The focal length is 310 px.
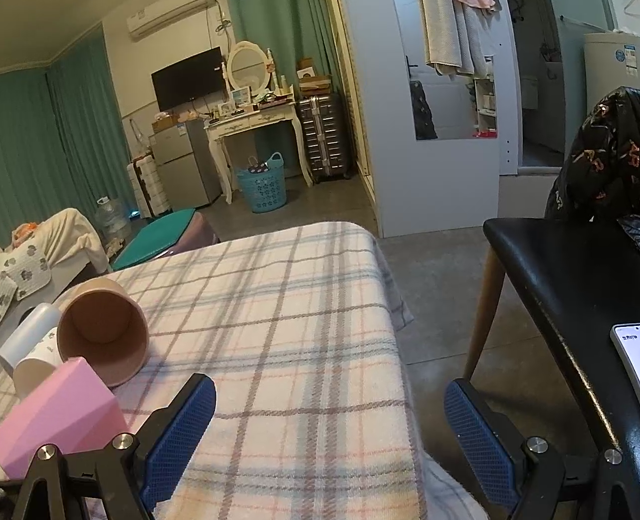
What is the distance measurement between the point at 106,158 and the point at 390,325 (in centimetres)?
375.0

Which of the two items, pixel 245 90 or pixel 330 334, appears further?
pixel 245 90

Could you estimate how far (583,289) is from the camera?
280mm

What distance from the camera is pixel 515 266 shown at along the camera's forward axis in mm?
353

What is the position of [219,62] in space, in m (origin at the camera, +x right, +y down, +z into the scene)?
(-0.898, -1.788, 2.244)

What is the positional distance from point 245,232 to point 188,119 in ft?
4.575

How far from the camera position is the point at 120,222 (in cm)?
252.0

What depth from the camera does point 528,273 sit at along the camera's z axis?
1.080ft

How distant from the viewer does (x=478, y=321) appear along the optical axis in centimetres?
53.7

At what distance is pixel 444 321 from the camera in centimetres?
91.8

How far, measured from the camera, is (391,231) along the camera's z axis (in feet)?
4.635

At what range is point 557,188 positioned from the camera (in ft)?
1.677

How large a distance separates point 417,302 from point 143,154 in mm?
2665

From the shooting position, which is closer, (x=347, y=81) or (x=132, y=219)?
(x=347, y=81)

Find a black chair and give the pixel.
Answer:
(580,317)

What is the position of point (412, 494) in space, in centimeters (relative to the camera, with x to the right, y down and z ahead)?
(4.4, 11.0, 10.9)

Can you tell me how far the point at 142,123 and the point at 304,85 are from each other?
1.729m

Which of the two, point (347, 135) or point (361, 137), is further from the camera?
point (347, 135)
